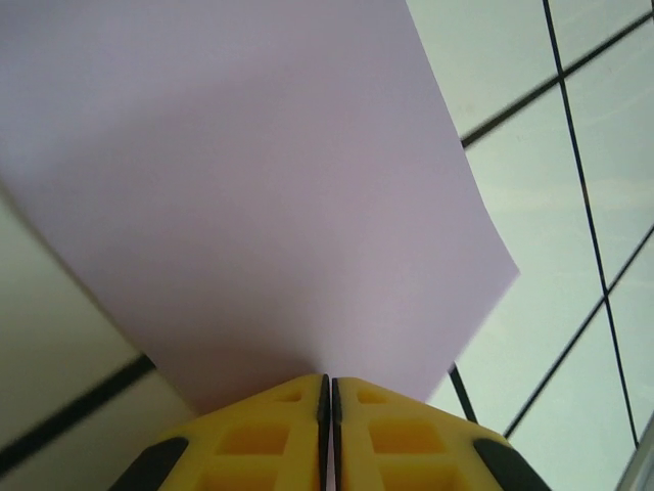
Query: Say the depth of pixel (267,443). In inches, please. Just the number.
Result: 2.8
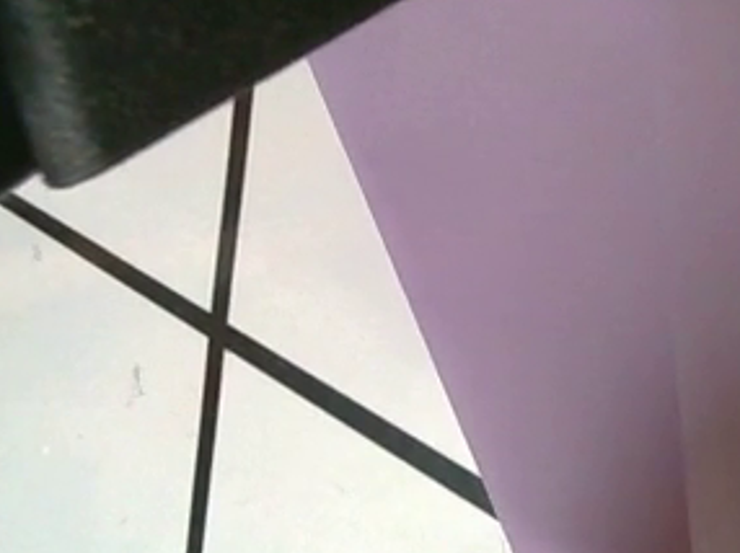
Query: Say the depth of pixel (469,192). In inches, please. Just the number.
Result: 4.6
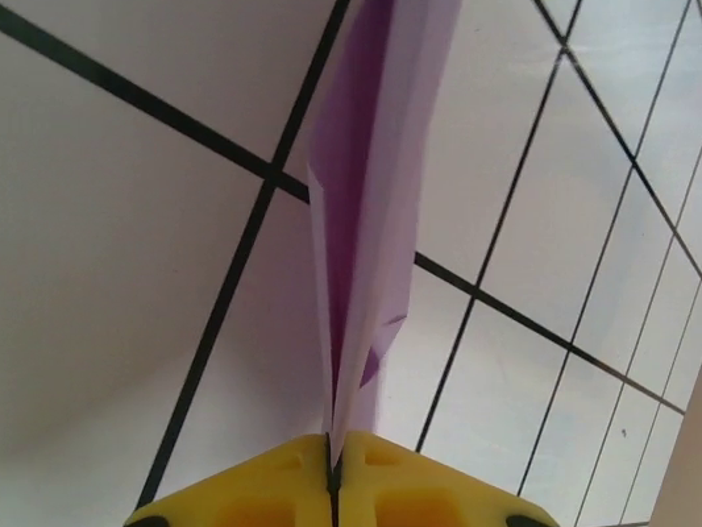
Query: Say the depth of pixel (70,208). In inches, please. Just the number.
Result: 3.6
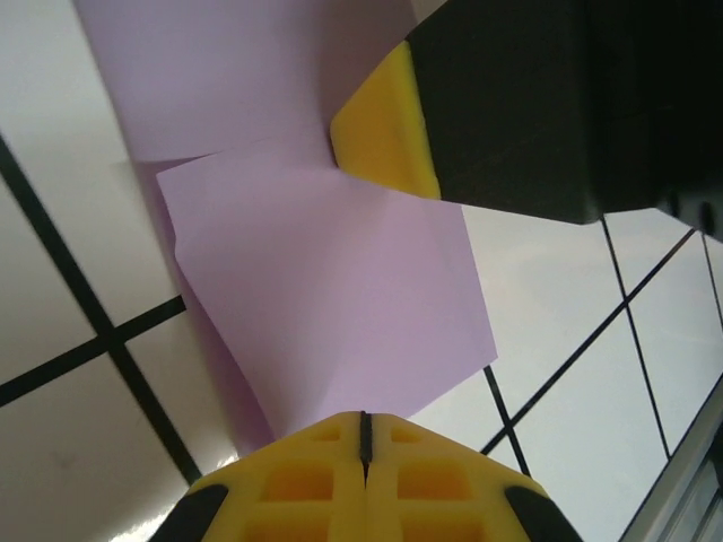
Query: Say the depth of pixel (590,130). In inches, please. Just the number.
Result: 3.2
